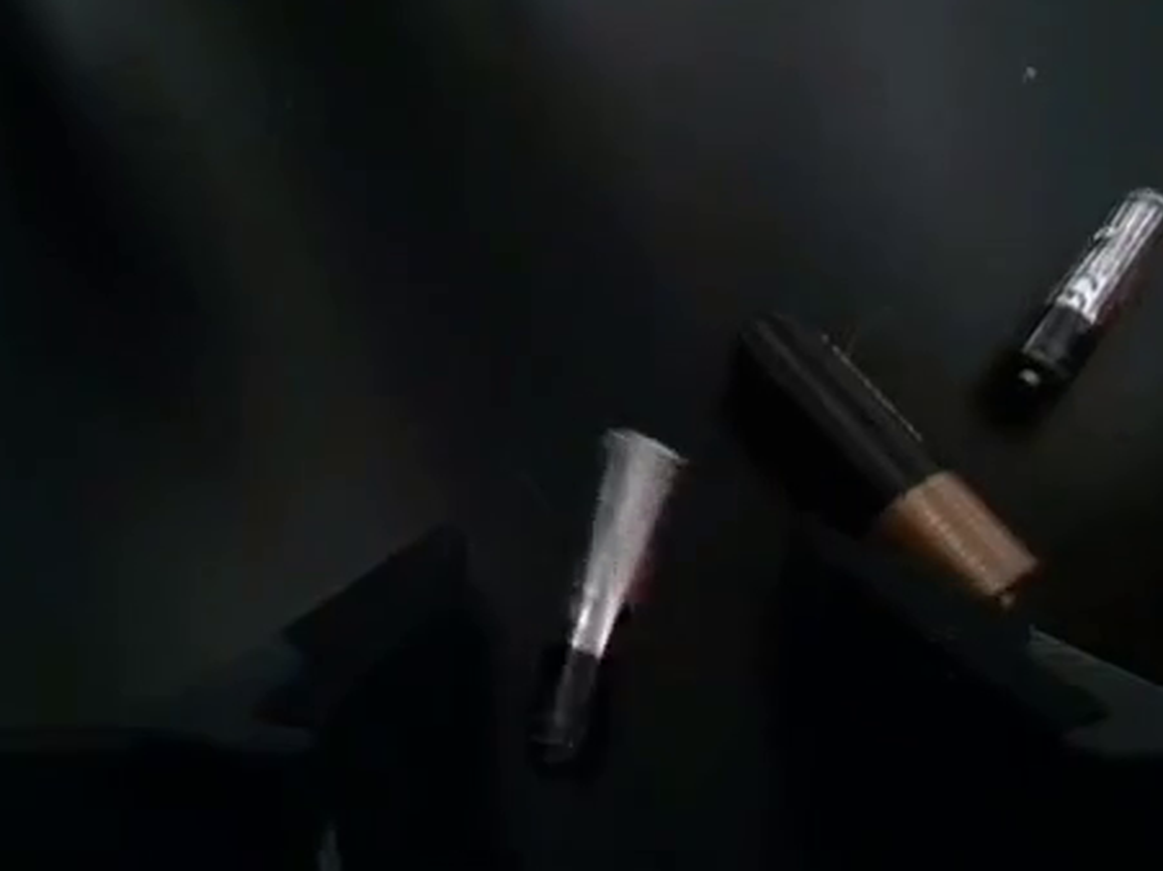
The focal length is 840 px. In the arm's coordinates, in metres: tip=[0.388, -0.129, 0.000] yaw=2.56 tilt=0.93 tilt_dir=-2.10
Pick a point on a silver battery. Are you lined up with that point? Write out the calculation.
Silver battery: pixel (604, 575)
Going straight down, the gripper lands at: (618, 582)
Offset right in the image ≈ -0.002 m
Offset up in the image ≈ 0.001 m
Image right, in the arm's axes = (cos(yaw), sin(yaw)) = (cos(2.56), sin(2.56)) = (-0.836, 0.549)
Image up, in the arm's axes = (-sin(yaw), cos(yaw)) = (-0.549, -0.836)
Move = offset right * image right + offset up * image up = -0.002 * (-0.836, 0.549) + 0.001 * (-0.549, -0.836) = (0.001, -0.002) m
New position = tip + move = (0.388, -0.129) + (0.001, -0.002) = (0.389, -0.131) m
Length of the move = sqrt(0.001^2 + (-0.002)^2) = 0.002 m
Lined up (within 0.02 m)? 0.002 < 0.02, so yes
